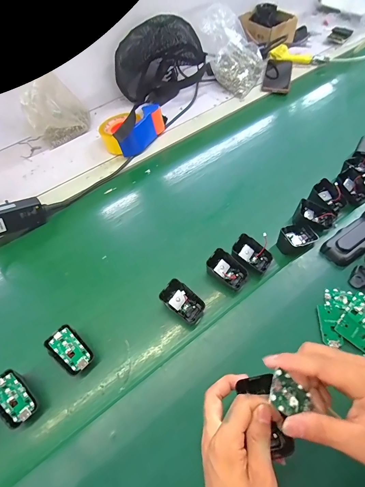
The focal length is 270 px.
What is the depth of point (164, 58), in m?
0.691
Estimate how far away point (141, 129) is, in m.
0.628
